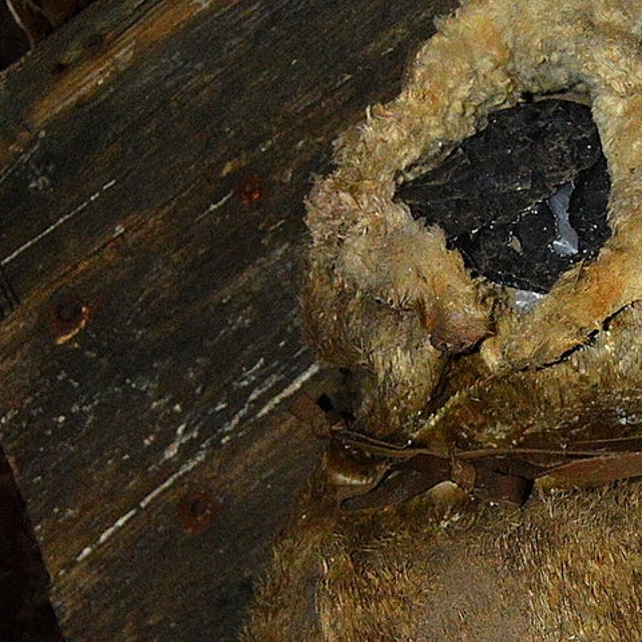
The leather strap near [531, 464] is at a depth of 0.948 m.
Relative to the camera, the dark stone in fur opening near [520, 194] sits at a depth of 0.937 m.
The point at [499, 363] is at a depth of 0.939 m.
From where the picture was taken, the point at [421, 431] is about 0.983 m away.
The vector from the dark stone in fur opening near [520, 194] to the leather strap near [531, 464] has a length of 0.145 m.
The straight-line distance between the point at [421, 431] and the point at [165, 631] is 0.351 m.
The point at [436, 306] appears at a camera distance of 0.935 m.
